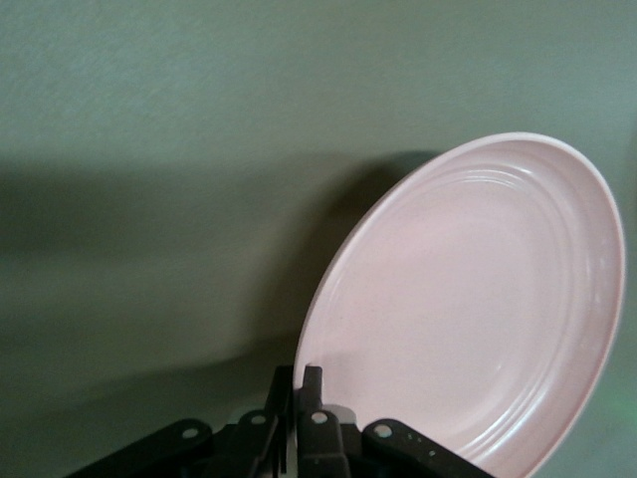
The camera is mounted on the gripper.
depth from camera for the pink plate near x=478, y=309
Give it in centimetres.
20.0 cm
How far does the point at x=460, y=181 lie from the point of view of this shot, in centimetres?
16.4 cm
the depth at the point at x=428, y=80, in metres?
0.188 m
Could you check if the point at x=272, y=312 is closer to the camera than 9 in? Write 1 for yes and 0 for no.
1
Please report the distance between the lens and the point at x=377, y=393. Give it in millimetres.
178 mm
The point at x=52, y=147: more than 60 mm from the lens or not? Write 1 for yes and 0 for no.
1
